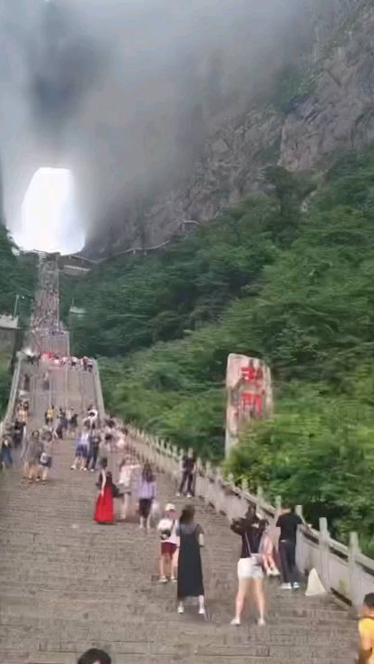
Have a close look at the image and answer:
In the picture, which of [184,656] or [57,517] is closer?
[184,656]

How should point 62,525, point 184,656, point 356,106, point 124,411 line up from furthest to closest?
point 356,106 > point 124,411 > point 62,525 > point 184,656

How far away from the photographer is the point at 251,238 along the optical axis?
170 ft

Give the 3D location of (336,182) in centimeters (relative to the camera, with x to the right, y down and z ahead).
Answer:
(839, -839, 4983)

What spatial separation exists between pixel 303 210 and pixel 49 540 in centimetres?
4341

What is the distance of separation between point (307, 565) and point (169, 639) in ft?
12.5

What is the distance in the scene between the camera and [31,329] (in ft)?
245

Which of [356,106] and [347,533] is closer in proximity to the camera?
[347,533]

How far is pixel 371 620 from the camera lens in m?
5.16

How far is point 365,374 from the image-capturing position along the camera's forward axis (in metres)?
24.3

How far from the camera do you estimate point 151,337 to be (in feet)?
182

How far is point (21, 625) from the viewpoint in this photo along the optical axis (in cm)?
788

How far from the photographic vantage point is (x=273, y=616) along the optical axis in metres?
8.80

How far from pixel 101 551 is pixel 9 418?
721 inches

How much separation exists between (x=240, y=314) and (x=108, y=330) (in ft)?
90.2

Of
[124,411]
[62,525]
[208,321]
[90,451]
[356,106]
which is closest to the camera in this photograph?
[62,525]

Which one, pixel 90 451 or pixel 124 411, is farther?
pixel 124 411

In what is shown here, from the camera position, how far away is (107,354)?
200 feet

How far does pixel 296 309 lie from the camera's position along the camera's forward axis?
30.2 m

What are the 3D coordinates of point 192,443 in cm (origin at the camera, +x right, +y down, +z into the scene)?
(15, 305, 2434)

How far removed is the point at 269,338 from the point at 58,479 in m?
13.5

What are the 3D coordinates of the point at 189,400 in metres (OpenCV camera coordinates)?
(0.09, 2.27, 29.45)

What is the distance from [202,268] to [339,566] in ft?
143
